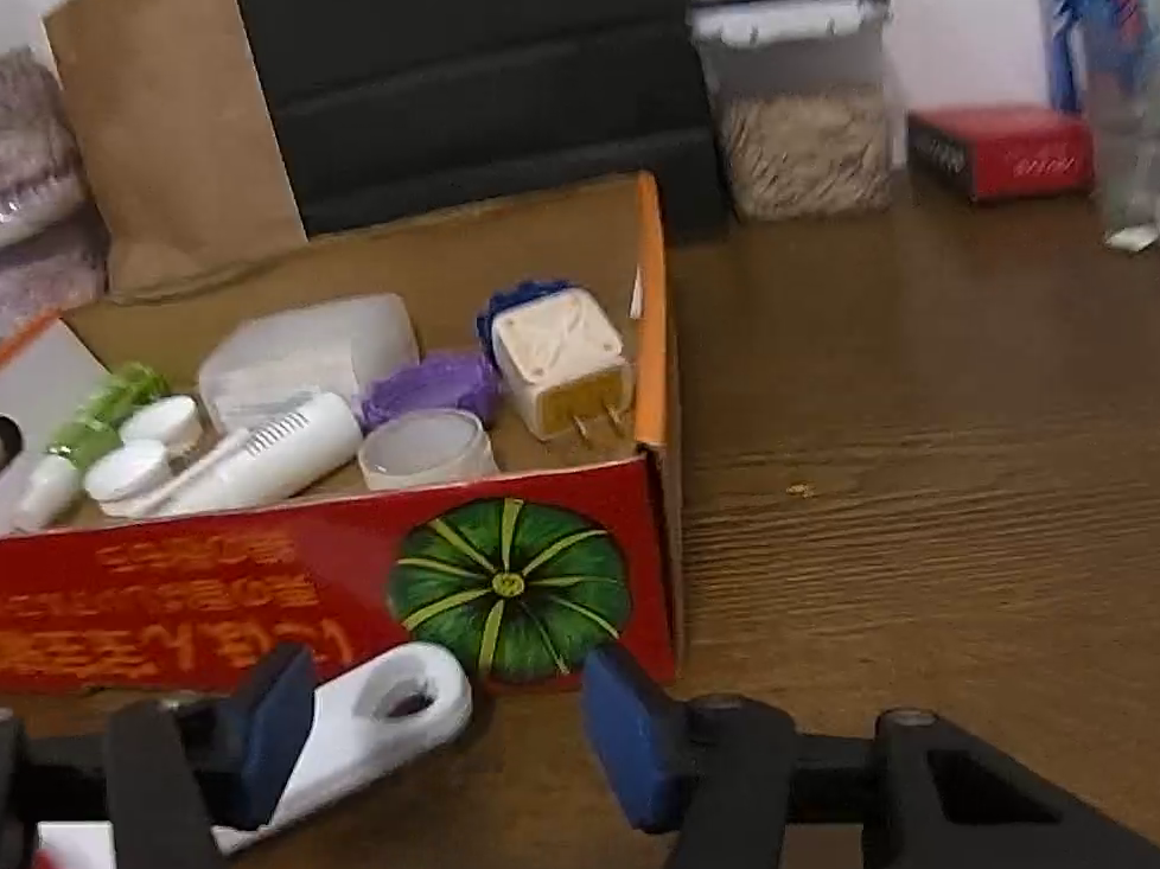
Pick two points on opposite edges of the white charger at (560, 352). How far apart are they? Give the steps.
Actual size ~ 5.0 cm
Opposite edges: (542, 296), (583, 423)
Size in pixels = sqrt((583 - 542)**2 + (423 - 296)**2) = 133 px
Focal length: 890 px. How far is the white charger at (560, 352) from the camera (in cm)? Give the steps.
Depth = focal length * actual size / size in pixels = 890 * 5.0 / 133 = 33.5 cm
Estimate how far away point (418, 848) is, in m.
0.19
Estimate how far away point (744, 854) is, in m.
0.07
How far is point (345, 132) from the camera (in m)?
0.50
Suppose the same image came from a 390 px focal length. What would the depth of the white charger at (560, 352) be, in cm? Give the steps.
Depth = focal length * actual size / size in pixels = 390 * 5.0 / 133 = 14.7 cm
